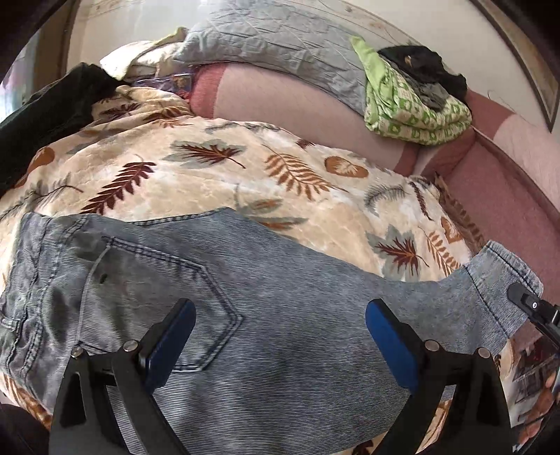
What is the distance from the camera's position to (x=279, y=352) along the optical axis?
0.514 feet

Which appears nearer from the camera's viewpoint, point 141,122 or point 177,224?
point 177,224

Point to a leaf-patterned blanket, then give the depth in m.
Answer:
[210,175], 0.307 m

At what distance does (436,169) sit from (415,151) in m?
0.117

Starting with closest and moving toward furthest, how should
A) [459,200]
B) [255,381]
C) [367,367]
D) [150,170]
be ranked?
1. [255,381]
2. [367,367]
3. [150,170]
4. [459,200]

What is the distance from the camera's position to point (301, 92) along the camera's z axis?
0.511m

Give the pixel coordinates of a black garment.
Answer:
[46, 115]

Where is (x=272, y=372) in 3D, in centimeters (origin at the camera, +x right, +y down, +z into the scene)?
(-0.5, 10.1, 14.3)

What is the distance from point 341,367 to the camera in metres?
0.156

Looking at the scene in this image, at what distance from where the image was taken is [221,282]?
0.186 meters

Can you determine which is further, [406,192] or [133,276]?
[406,192]

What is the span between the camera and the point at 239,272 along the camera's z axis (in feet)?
0.654

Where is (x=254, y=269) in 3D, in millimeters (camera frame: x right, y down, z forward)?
(-24, 29, 208)

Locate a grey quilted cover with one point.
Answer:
[262,41]

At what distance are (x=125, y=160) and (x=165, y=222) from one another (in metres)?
0.193

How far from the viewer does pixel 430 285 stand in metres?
0.266

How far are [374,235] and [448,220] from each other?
444mm

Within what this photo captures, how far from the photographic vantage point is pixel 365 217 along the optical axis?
1.099 feet

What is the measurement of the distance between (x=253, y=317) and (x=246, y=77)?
0.614 metres

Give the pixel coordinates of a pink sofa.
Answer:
[507, 196]

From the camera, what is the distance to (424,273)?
306 millimetres
